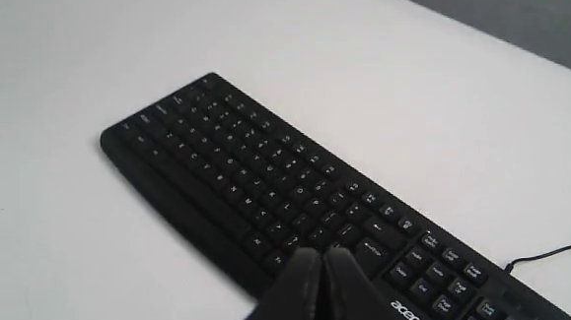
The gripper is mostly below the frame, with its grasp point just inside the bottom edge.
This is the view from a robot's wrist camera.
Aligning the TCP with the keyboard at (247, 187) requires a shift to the left.
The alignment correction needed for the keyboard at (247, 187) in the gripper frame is 0.055 metres to the left and 0.079 metres down.
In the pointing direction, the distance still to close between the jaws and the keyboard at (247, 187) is 0.279 metres.
